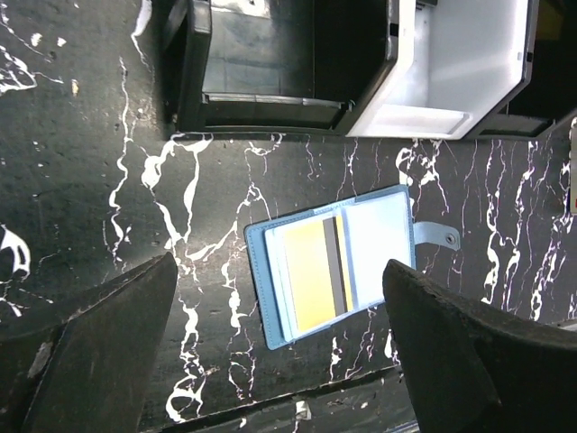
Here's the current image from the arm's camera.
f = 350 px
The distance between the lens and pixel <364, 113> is 0.237 m.
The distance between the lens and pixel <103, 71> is 0.207 m.
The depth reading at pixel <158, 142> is 0.226 m.
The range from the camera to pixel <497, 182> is 0.386 m.
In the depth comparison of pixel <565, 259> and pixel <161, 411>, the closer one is pixel <161, 411>.
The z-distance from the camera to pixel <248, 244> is 0.262 m.
